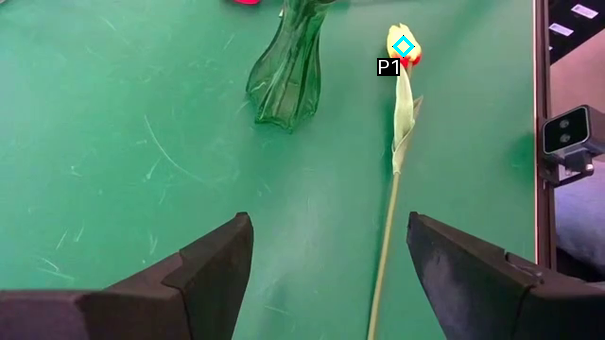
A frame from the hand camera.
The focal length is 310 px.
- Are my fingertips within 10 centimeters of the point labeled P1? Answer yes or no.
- No
